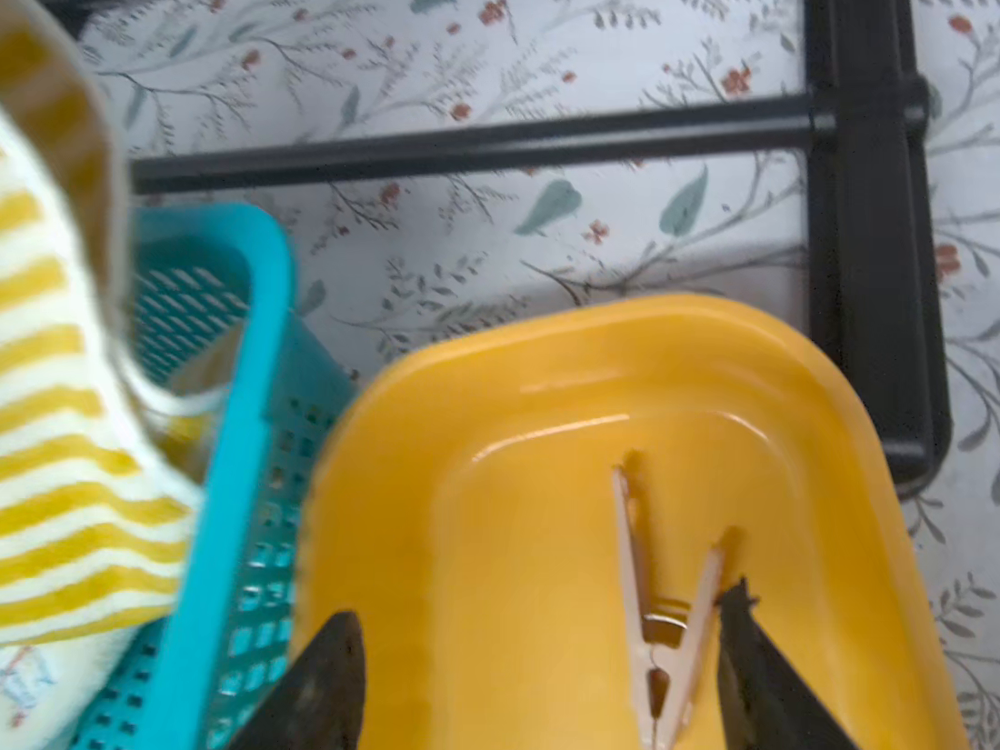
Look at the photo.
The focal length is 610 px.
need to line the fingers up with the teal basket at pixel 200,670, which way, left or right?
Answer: My answer: left.
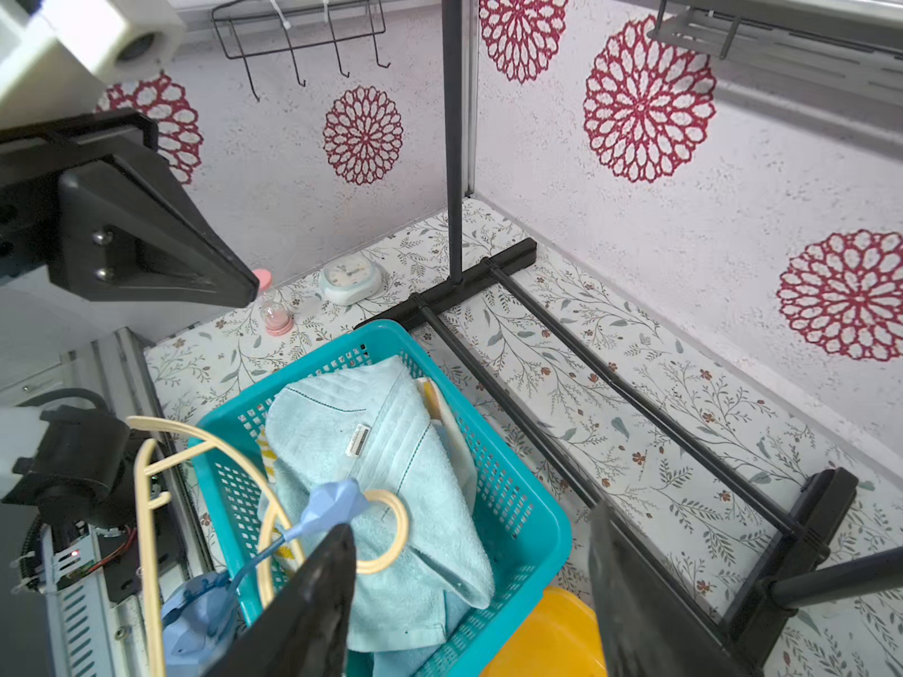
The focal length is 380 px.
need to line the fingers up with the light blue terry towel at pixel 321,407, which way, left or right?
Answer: My answer: left.
